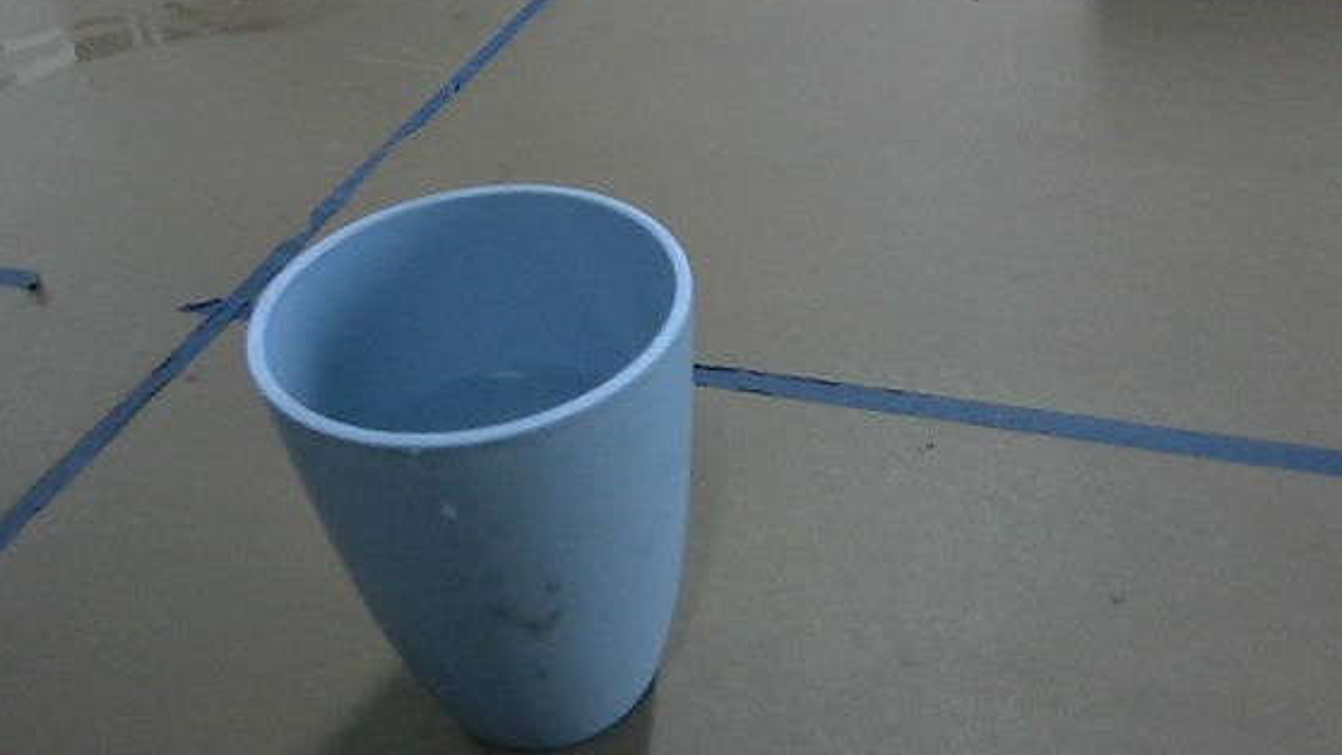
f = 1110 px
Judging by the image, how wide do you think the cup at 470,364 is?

70 mm

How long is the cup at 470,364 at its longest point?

114 mm

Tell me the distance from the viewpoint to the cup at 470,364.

247 mm

